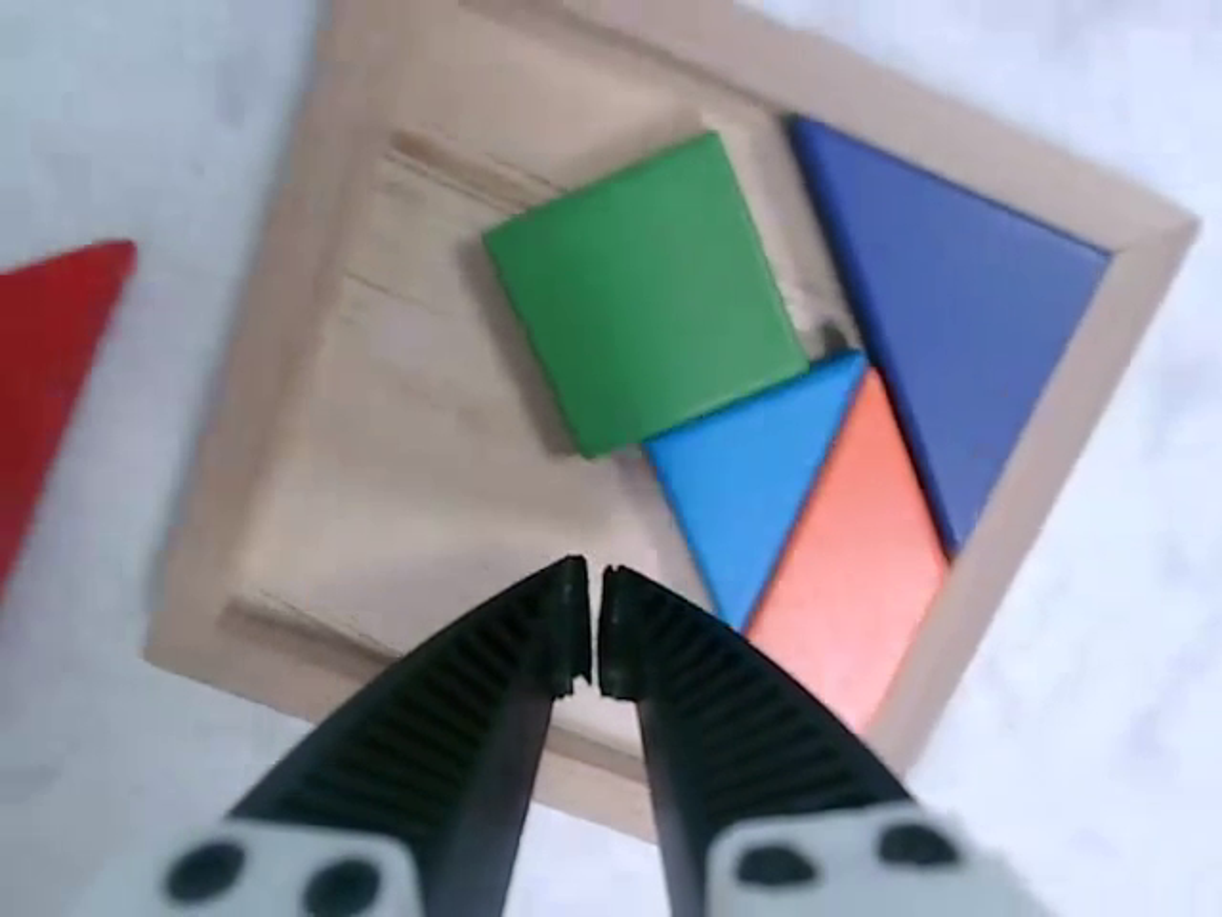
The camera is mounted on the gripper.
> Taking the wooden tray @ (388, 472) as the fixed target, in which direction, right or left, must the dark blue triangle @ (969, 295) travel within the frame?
left
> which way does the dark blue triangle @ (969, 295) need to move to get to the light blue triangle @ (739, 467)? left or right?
left
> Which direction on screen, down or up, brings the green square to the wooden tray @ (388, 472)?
down
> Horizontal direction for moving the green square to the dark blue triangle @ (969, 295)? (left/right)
right
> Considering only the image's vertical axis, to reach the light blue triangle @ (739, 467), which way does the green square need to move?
down
